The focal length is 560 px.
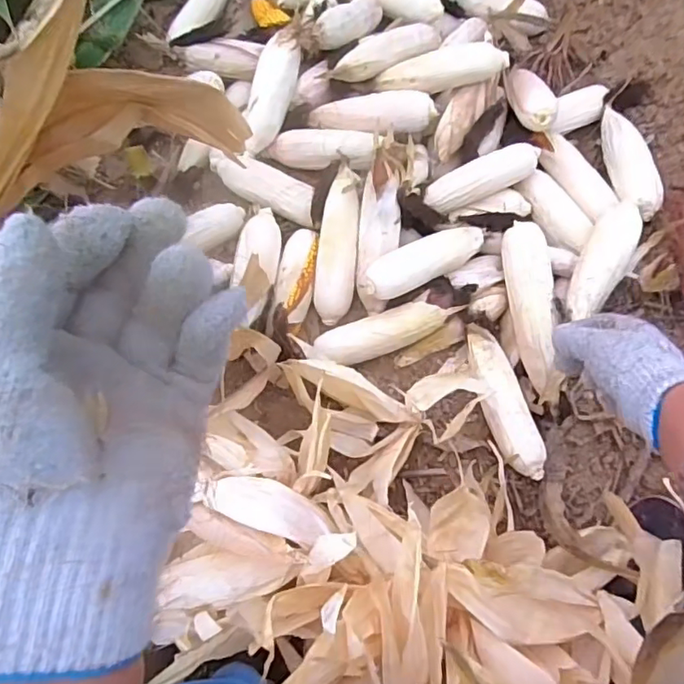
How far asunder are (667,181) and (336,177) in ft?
1.584

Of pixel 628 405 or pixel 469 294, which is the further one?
pixel 469 294

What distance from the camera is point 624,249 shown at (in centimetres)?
73.9

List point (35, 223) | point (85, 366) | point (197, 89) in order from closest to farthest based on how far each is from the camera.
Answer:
point (35, 223) < point (85, 366) < point (197, 89)

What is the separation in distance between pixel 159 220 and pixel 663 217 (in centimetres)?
79.0

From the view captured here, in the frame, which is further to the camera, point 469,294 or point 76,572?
point 469,294

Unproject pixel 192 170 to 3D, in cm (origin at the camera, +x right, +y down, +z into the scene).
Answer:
(-24.6, -28.2, 91.3)

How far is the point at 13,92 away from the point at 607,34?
37.00 inches

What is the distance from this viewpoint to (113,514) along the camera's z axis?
185mm

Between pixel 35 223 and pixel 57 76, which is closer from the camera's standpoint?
pixel 35 223

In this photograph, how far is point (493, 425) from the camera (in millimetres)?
741

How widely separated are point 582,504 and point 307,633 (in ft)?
1.278

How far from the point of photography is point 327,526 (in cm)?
62.9

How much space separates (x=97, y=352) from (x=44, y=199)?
0.779 m

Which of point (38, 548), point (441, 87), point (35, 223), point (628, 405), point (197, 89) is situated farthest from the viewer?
point (441, 87)

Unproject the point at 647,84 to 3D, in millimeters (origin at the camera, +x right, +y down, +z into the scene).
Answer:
(488, -411, 886)

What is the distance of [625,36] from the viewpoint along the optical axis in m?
0.943

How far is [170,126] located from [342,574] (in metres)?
0.533

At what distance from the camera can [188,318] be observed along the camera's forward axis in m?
0.232

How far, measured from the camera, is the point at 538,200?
0.846 metres

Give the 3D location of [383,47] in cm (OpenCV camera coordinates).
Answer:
(6.7, -47.0, 88.6)

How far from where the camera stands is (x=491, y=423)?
0.743 metres

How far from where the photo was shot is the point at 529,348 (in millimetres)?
746
